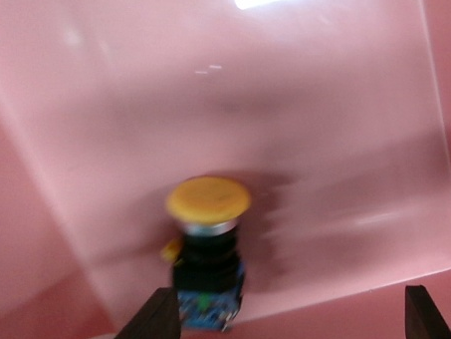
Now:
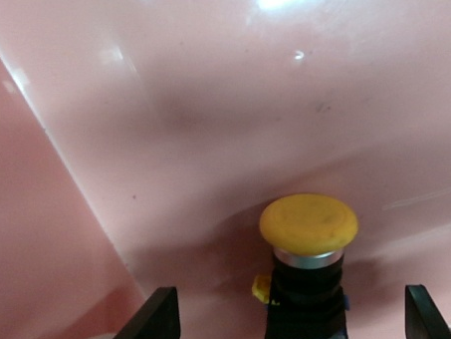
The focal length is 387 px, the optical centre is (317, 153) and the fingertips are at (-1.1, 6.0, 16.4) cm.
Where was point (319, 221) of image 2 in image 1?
[216, 198]
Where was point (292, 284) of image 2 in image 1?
[191, 247]
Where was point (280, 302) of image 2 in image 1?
[184, 261]
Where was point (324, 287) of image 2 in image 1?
[218, 252]
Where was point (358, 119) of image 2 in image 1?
[258, 120]
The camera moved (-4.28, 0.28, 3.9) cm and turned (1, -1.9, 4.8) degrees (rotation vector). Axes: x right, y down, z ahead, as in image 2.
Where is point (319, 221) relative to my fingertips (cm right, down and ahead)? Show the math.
Match in image 1: (216, 198)
Lens distortion: small
With the camera's turn undone = (216, 198) rotated by (-1, 1.9, -4.8) degrees = (234, 212)
Shift in x = 234 - 319 = -85 px
Pixels from centre = 234 - 317 = -83 px
Depth = (focal length * move right - pixels from centre * move ahead) / shift = (387 * (-4.28) - (-83) * 3.9) / (-85) = (-1656.36 - (-323.7)) / (-85) = -1332.66 / (-85) = 15.7 cm
Right of the camera = (x - centre x) * depth / focal length = (319 - 317) * 15.7 / 387 = 0.1 cm
Down from the camera = (y - centre y) * depth / focal length = (221 - 153) * 15.7 / 387 = 2.8 cm
Offset = (right, down, depth) - fingertips = (0.1, 2.8, 15.7) - (-1.1, 6.0, 16.4) = (1.2, -3.2, -0.7) cm
If I closed now, would that point be between the fingertips? no
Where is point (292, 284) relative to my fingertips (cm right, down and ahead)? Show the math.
Match in image 1: (191, 247)
Lens distortion: small
With the camera's turn undone = (191, 247) rotated by (-1, 1.9, -4.8) degrees = (213, 263)
Shift in x = 213 - 292 = -79 px
Pixels from centre = 213 - 317 = -104 px
Depth = (focal length * move right - pixels from centre * move ahead) / shift = (387 * (-4.28) - (-104) * 3.9) / (-79) = (-1656.36 - (-405.6)) / (-79) = -1250.76 / (-79) = 15.8 cm
Right of the camera = (x - centre x) * depth / focal length = (292 - 317) * 15.8 / 387 = -1.0 cm
Down from the camera = (y - centre y) * depth / focal length = (284 - 153) * 15.8 / 387 = 5.3 cm
Offset = (right, down, depth) - fingertips = (-1.0, 5.3, 15.8) - (-1.1, 6.0, 16.4) = (0.1, -0.7, -0.6) cm
If I closed now, would that point be between the fingertips? yes
